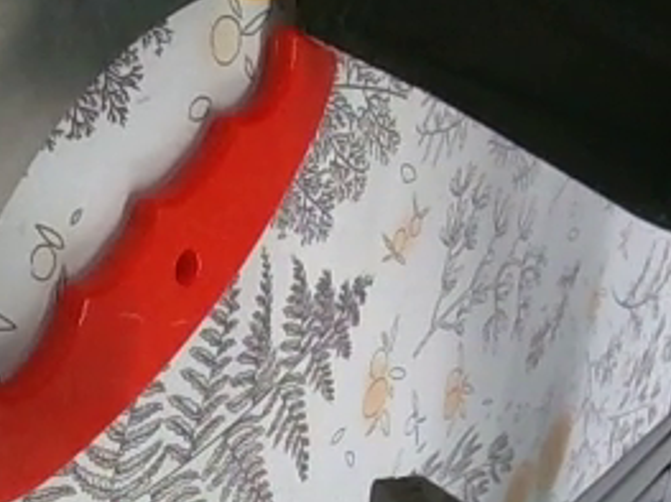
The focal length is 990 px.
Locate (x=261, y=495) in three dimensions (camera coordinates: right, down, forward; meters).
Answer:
(-0.017, 0.058, 0.233)

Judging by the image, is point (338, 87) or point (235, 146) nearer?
point (235, 146)

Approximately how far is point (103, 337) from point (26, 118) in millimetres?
40

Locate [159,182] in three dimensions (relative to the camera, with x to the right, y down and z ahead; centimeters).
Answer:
(-3.2, -1.2, 17.9)

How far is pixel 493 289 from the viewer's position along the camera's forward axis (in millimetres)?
338

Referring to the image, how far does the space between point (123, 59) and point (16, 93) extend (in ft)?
0.085

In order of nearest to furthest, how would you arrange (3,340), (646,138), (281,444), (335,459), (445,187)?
1. (3,340)
2. (646,138)
3. (281,444)
4. (335,459)
5. (445,187)

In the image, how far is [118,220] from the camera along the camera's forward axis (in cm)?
17.1

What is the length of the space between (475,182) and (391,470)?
0.088m

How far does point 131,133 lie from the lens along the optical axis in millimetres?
170

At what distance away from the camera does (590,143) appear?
180 mm

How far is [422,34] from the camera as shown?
0.610ft

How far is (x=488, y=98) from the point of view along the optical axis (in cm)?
18.5

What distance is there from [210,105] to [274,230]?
0.037 meters

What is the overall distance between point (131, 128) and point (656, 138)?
0.285 ft

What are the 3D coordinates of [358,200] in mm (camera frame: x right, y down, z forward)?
(5, -12, 246)

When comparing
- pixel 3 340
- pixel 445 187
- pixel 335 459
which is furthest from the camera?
pixel 445 187

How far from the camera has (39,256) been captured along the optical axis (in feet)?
0.511

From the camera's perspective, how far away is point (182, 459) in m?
0.202

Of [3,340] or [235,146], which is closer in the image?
[3,340]

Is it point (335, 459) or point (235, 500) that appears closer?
point (235, 500)

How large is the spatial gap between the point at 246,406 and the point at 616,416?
360 millimetres

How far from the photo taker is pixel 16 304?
0.153 meters
